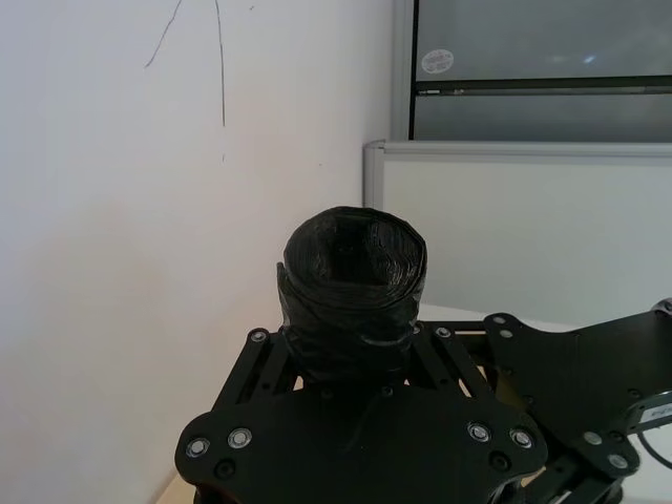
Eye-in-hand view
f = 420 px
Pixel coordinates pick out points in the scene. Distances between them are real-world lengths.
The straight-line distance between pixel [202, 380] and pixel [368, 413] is 27.7 centimeters.
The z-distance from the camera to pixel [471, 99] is 103.6 centimeters.
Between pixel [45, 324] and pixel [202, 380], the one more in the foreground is pixel [45, 324].
